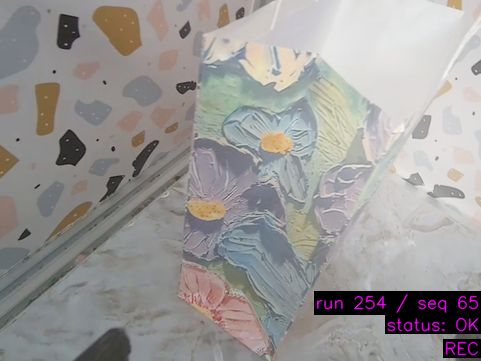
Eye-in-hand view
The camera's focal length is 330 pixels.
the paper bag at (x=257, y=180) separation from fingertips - 4.9 inches
